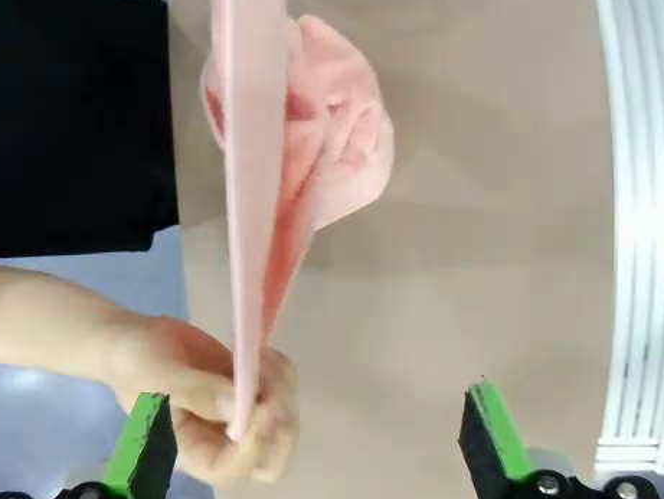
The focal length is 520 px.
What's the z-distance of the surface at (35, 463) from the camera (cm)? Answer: Depth: 240.0 centimetres.
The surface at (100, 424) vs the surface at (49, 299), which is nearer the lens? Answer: Closer: the surface at (49, 299)
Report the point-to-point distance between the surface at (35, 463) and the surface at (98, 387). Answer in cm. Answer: Estimated: 89.0 centimetres.
